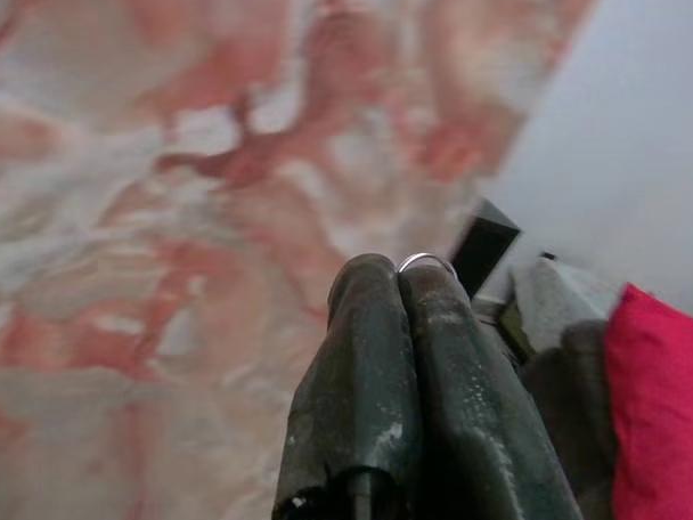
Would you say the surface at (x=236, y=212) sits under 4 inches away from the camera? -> Nope.
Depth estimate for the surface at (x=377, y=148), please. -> About 9.2 inches from the camera.
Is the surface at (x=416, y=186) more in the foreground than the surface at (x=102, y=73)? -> Nope.
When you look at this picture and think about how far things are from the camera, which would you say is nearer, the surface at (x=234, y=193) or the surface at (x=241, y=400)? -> The surface at (x=234, y=193) sits closer.
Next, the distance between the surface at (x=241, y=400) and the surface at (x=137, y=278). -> Around 4.7 inches, point to point.
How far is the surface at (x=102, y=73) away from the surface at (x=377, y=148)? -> About 4.9 inches.
